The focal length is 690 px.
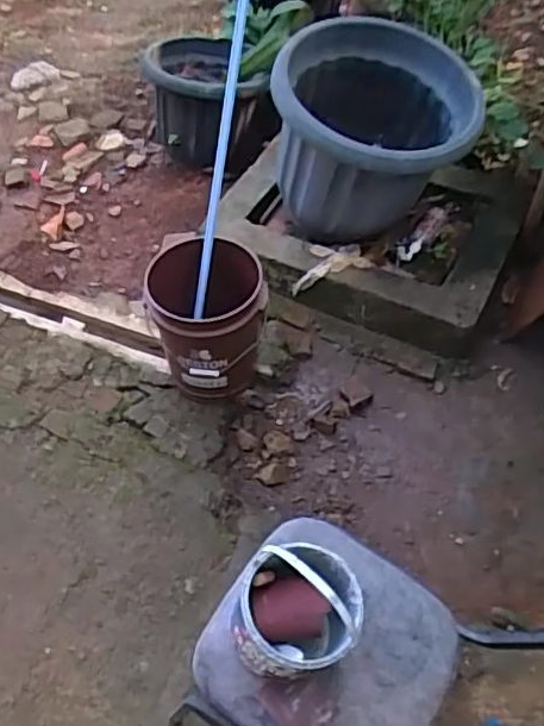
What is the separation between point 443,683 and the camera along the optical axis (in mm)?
1198

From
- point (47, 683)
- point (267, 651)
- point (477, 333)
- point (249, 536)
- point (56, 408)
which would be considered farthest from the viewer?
point (477, 333)

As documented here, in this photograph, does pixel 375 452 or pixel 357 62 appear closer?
pixel 375 452

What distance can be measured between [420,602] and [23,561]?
99.6cm

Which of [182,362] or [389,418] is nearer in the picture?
[182,362]

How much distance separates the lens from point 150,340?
2.116m

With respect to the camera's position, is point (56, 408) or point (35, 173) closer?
point (56, 408)

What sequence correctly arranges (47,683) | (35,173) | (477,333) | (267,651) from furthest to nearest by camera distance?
1. (35,173)
2. (477,333)
3. (47,683)
4. (267,651)

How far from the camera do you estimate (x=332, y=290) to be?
2.133 meters

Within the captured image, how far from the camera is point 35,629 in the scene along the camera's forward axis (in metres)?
1.593

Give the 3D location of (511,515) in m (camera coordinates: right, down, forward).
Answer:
(0.606, 0.393, 1.819)

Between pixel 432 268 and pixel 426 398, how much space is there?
0.408 meters

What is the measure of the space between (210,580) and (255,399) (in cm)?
55.7

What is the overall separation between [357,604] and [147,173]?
198.2cm

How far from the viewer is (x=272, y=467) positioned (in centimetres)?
192.1

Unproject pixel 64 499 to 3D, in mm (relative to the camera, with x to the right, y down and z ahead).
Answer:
(-550, 362, 1780)

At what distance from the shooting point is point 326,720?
3.675 feet

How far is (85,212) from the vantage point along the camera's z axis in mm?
2454

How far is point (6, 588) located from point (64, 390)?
58.8 cm

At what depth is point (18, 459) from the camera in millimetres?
1849

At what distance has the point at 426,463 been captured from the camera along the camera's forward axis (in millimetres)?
1937

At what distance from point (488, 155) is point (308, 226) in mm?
733

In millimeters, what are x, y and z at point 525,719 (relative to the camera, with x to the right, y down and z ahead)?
(540, 764, 1503)
